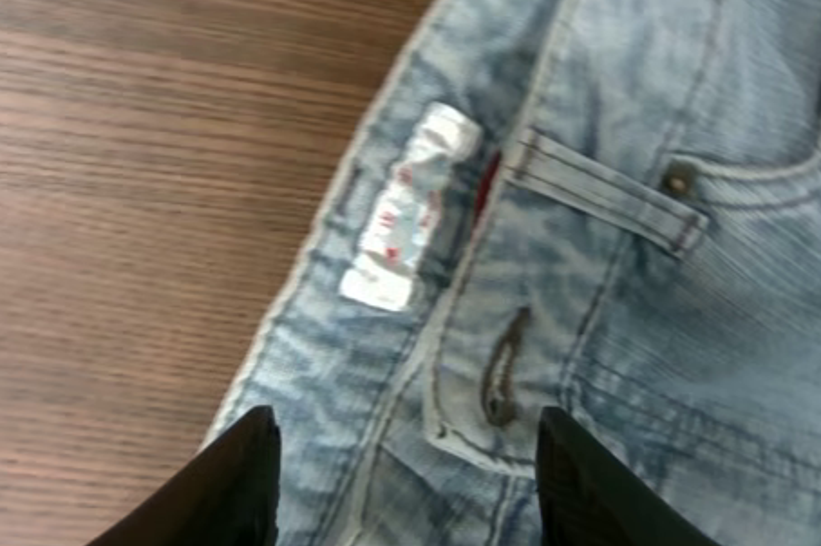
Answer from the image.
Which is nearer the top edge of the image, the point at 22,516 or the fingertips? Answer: The fingertips are closer to the top edge than the point at 22,516.
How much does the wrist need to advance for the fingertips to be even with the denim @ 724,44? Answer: Roughly 10.3 cm.
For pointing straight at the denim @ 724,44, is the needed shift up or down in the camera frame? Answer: Up, toward the denim @ 724,44.
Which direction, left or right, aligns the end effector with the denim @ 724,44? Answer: Right, I think.
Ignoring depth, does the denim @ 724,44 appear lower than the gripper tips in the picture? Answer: No.
